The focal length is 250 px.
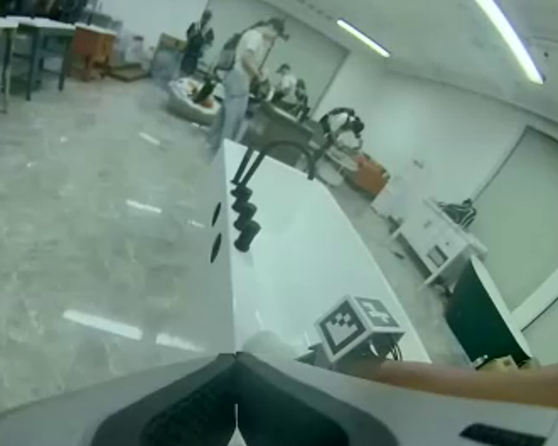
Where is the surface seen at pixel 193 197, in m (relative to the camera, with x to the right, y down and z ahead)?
(-0.640, -0.195, 1.838)

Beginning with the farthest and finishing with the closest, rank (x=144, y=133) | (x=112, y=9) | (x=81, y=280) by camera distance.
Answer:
1. (x=112, y=9)
2. (x=144, y=133)
3. (x=81, y=280)

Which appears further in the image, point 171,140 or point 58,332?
point 171,140

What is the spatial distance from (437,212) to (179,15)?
19.910ft

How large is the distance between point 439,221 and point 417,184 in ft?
3.639

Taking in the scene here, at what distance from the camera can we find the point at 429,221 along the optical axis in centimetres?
343.2

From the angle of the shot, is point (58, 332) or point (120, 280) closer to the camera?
point (58, 332)

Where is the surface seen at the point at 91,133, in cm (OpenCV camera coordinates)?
(-157.6, -80.0, 176.4)

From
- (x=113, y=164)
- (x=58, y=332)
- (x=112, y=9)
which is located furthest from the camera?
(x=112, y=9)

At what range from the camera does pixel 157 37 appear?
442.3 cm

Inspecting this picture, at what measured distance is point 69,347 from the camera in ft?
2.149

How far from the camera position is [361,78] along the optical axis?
5.611 metres

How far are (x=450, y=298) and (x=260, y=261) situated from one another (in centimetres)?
251.8

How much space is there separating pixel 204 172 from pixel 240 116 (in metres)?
0.822

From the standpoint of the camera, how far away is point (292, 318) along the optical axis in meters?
1.234

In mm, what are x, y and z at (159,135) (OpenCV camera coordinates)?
(-1230, -946, 2416)

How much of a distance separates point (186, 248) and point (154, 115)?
90.83 inches

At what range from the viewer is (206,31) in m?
3.757

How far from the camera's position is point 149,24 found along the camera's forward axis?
13.768 feet

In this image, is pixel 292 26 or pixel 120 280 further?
pixel 292 26

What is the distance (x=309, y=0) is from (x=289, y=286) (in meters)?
5.519

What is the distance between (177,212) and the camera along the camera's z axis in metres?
1.592

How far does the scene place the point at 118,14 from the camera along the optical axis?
3816 millimetres
